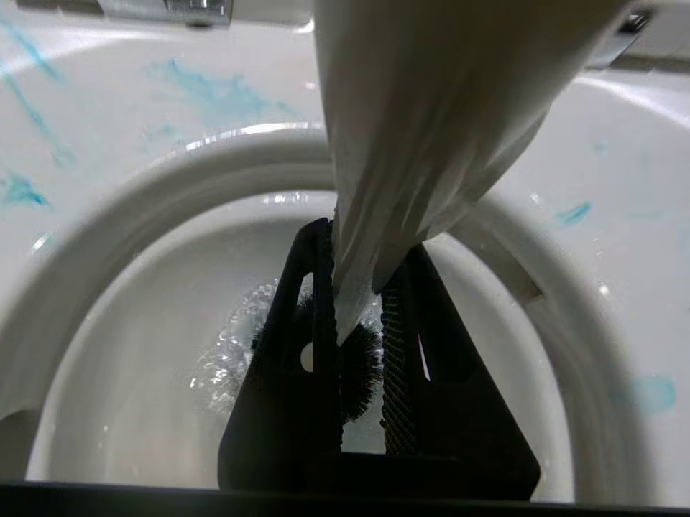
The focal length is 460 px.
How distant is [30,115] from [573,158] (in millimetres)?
238

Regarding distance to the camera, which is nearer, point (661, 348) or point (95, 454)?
point (661, 348)

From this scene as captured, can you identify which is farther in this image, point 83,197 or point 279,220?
point 279,220

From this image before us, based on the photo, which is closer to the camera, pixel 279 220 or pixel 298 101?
pixel 298 101

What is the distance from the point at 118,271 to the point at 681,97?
11.15 inches

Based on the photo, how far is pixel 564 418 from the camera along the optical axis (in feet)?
0.831

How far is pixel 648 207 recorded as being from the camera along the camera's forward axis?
0.692 feet

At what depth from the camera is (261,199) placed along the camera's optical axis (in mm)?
258

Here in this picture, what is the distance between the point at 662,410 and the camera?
0.652 ft

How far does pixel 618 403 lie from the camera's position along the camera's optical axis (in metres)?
0.210

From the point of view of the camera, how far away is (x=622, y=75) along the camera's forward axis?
21.8 cm

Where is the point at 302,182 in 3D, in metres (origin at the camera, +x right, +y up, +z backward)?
(-0.023, 0.041, -0.248)

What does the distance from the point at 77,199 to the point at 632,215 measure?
0.238 m

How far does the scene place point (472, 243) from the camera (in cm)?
25.6

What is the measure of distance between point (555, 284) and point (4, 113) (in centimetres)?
25.7

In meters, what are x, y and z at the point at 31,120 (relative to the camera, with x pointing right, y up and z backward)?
(-0.137, 0.060, -0.192)

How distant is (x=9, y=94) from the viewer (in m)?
0.193

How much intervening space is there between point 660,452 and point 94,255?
25.9cm

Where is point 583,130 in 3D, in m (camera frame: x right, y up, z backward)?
(0.105, 0.057, -0.213)

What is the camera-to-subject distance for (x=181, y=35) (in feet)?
0.665

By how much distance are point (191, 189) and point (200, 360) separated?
5.57 inches
